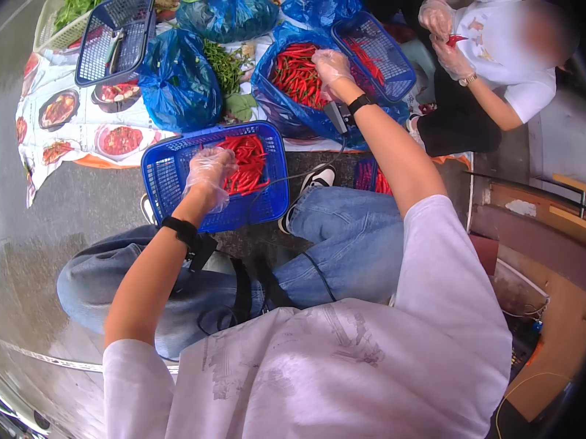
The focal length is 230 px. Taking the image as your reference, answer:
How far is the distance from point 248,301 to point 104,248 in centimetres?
30.9

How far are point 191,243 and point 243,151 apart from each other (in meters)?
0.321

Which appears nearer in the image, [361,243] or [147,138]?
[361,243]

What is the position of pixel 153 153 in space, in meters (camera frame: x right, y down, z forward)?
(-0.329, -0.160, 0.446)

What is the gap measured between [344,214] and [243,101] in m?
0.474

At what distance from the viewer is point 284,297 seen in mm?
458

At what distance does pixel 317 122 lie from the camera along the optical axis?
0.607 metres

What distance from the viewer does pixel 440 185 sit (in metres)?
0.268

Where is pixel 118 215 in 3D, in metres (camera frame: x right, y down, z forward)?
(-0.591, -0.013, 0.599)

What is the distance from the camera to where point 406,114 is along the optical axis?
2.488 ft

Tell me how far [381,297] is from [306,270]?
0.165 m

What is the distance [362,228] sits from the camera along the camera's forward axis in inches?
15.93

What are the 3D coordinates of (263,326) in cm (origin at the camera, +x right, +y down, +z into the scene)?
(-4.0, 15.3, 29.5)

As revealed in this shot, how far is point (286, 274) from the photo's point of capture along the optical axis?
0.478 meters

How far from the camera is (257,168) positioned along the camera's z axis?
60.7 cm

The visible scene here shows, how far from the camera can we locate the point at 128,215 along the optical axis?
61.1 centimetres

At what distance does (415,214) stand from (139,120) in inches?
30.21

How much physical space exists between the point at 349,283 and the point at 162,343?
0.364 meters

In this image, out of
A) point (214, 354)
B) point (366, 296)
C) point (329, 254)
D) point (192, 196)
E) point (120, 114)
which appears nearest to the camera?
point (214, 354)

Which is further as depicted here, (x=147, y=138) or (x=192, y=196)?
(x=147, y=138)

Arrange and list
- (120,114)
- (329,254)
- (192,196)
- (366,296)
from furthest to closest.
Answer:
(120,114) → (329,254) → (366,296) → (192,196)

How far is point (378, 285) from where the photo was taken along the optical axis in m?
0.383
